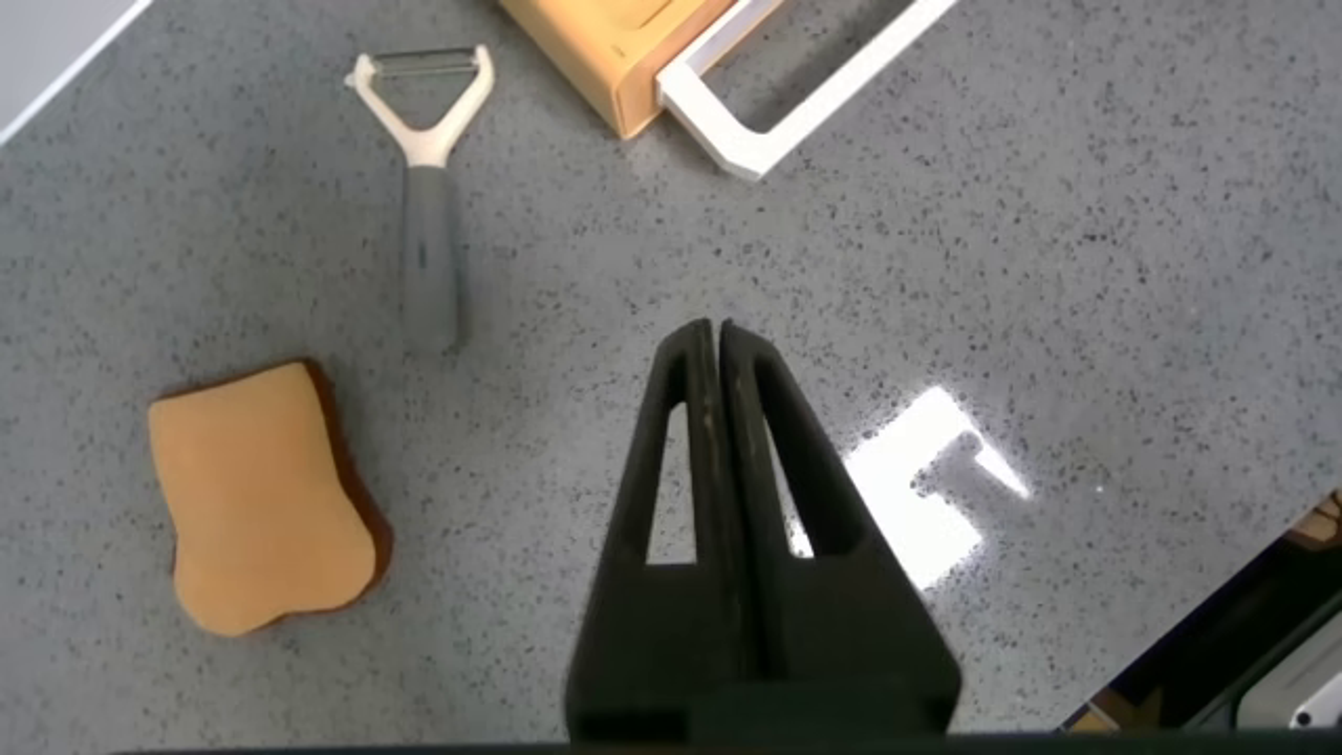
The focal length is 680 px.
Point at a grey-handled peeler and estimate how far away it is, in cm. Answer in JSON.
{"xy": [426, 189], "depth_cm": 30.9}
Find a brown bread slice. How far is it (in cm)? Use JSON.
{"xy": [261, 525], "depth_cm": 30.9}
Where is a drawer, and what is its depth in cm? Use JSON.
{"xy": [609, 53], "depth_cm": 24.3}
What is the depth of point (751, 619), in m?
0.075
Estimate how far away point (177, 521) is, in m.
0.308
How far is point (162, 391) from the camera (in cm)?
32.9
